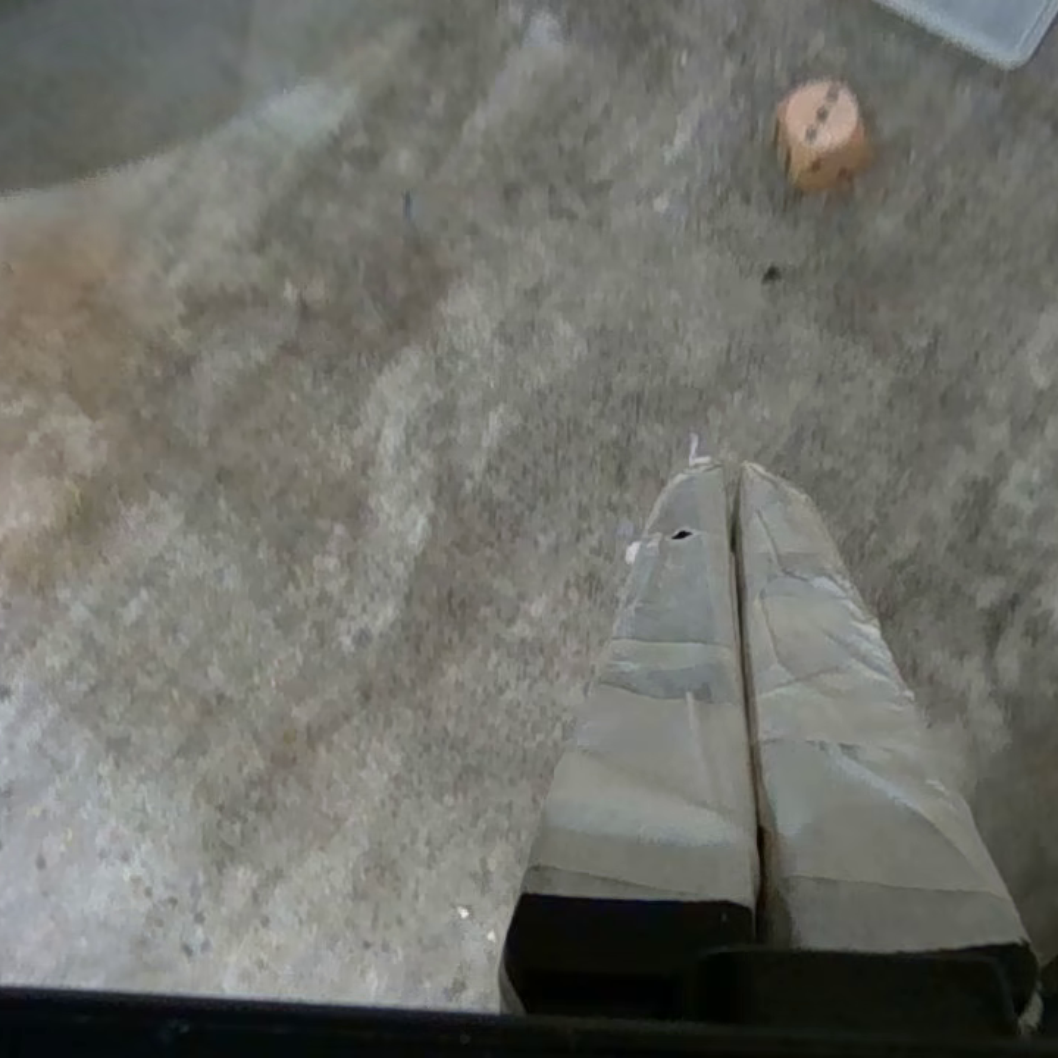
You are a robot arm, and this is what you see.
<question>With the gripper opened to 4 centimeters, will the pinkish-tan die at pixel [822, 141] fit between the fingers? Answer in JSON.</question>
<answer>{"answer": false}</answer>
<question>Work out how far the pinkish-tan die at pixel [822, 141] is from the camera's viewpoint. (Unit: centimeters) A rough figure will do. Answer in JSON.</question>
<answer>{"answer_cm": 60}</answer>
